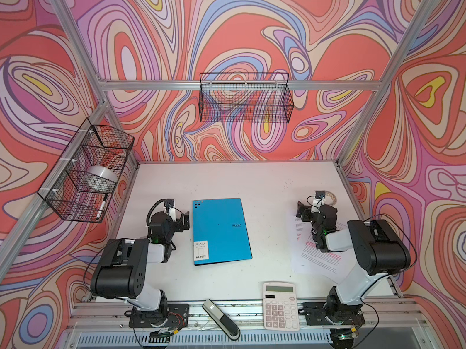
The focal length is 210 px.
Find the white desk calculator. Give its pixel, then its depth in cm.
(280, 303), 75.4 cm
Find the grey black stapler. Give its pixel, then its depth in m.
(208, 305), 0.753 m
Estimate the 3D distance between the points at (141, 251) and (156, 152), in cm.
83.1
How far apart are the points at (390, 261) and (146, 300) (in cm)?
60.4
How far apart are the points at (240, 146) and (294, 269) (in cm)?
68.6
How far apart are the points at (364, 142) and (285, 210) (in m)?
0.527
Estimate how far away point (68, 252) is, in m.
0.750
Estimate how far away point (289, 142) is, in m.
1.194
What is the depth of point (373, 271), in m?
0.496
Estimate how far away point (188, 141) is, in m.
1.177
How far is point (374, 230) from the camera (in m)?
0.571
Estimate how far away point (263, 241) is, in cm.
93.4
